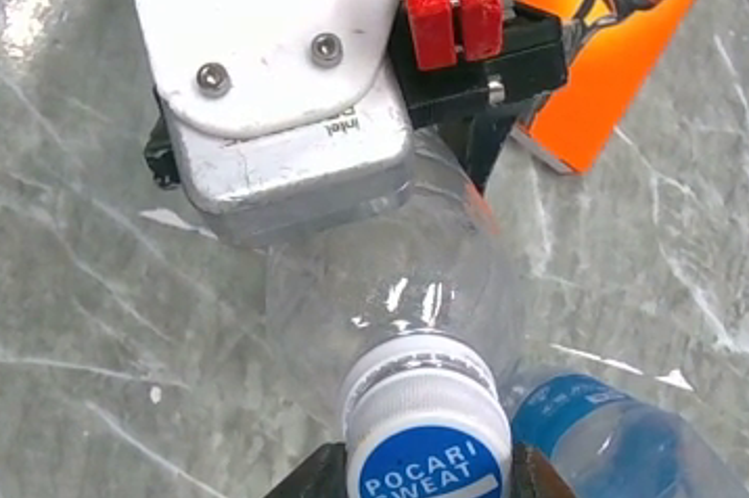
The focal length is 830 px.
On the horizontal interval spanning the centers of the blue-and-white cap at (425, 467) and the blue label at (630, 465), which end, right or left, is the blue-and-white cap at (425, 467) at?
1. right 2. left
=> 2. left
The arm nudges the blue-and-white cap at (425, 467) directly toward the blue label at (630, 465). In which image direction does the blue-and-white cap at (425, 467) move, right or left?
1. left 2. right
=> 2. right
